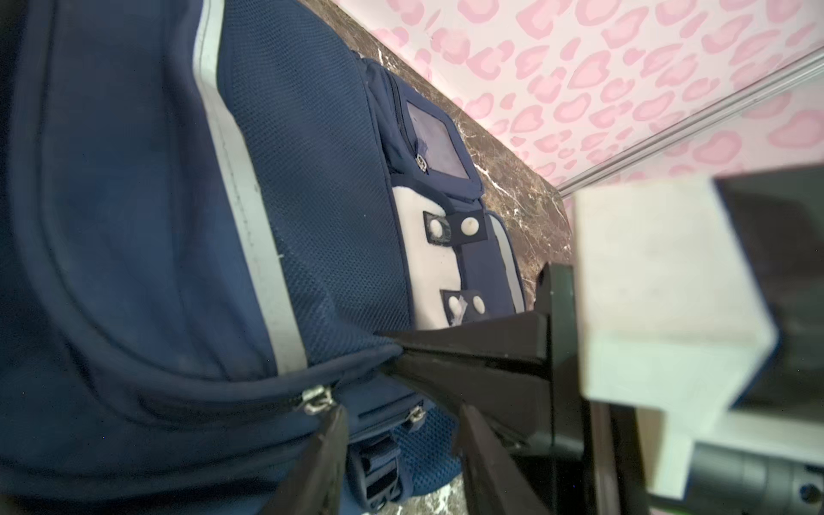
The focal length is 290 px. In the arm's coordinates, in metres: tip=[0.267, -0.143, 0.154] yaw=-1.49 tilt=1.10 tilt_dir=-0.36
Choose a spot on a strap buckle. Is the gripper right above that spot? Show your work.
Strap buckle: pixel (380, 472)
Going straight down, the gripper lands at: (399, 423)
Error right in the image ~ 0.049 m (measured in the arm's xy plane; from this camera angle, the point appears left of the landing spot)
Error up in the image ~ -0.024 m
Image right, in the arm's axes = (cos(yaw), sin(yaw)) = (cos(-1.49), sin(-1.49)) = (0.081, -0.997)
Image up, in the arm's axes = (-sin(yaw), cos(yaw)) = (0.997, 0.081)
Move = error right * image right + error up * image up = 0.049 * (0.081, -0.997) + (-0.024) * (0.997, 0.081) = (-0.020, -0.051) m
New position = tip + move = (0.267, -0.143) + (-0.020, -0.051) = (0.247, -0.194) m
Distance to move = sqrt((-0.020)**2 + (-0.051)**2) = 0.055 m
Lined up (within 0.02 m)? 0.055 >= 0.02, so no
